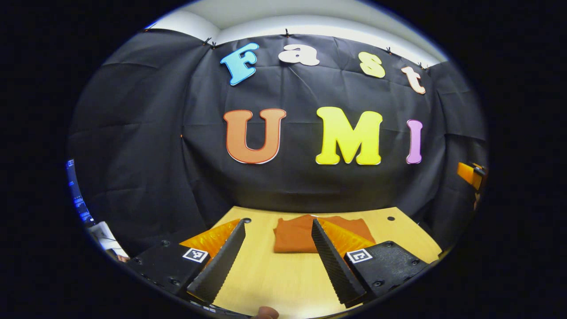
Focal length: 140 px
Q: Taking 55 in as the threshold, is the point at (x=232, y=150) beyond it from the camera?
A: no
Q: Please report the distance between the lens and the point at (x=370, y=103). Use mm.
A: approx. 586 mm
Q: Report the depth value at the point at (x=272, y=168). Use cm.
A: approx. 68.6 cm
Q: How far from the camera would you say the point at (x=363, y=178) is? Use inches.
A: approx. 25.8 in
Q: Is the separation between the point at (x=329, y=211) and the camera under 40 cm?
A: no
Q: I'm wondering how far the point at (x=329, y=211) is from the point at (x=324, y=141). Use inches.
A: approx. 17.2 in
